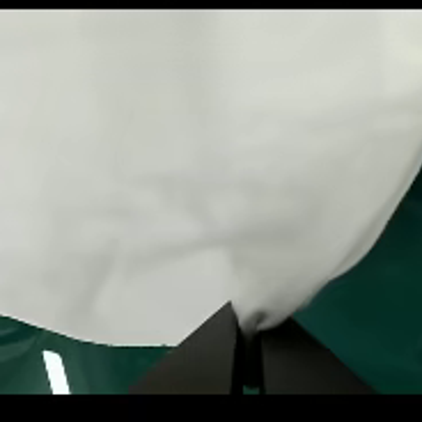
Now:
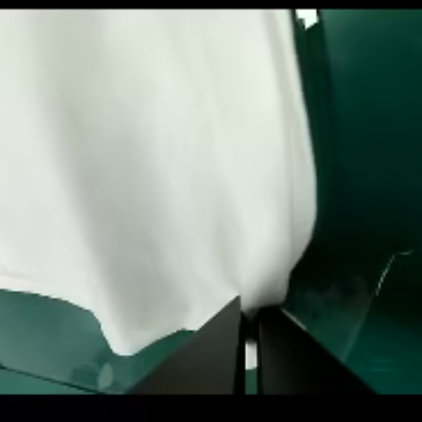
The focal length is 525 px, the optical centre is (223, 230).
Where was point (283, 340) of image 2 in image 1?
on the gripper
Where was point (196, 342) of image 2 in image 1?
on the gripper
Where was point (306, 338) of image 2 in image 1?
on the gripper
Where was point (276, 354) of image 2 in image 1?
on the gripper
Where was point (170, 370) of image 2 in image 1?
on the gripper
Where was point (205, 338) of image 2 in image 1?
on the gripper
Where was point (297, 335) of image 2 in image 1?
on the gripper
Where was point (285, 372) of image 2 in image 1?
on the gripper
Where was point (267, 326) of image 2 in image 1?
on the gripper
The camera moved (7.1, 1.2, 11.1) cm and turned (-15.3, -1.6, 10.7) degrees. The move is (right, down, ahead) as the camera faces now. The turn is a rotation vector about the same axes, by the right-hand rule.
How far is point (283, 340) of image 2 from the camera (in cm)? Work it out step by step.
In image 1: it moves with the camera, so can't triangulate
Depth ≈ 12.8 cm
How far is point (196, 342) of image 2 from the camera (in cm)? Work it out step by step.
In image 1: it moves with the camera, so can't triangulate
Depth ≈ 12.9 cm
